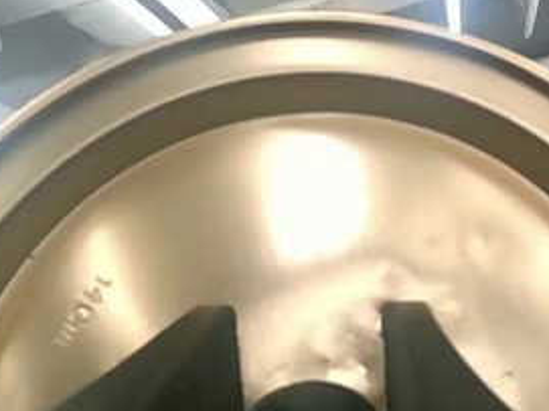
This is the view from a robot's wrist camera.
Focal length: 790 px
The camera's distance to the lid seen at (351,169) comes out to 14.8cm.
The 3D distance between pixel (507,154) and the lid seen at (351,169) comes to 3.0cm.
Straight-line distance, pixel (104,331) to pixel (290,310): 3.3cm.
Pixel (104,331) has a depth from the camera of 14.6cm.
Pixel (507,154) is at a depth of 14.5cm.
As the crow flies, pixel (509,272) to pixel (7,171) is 9.2cm.
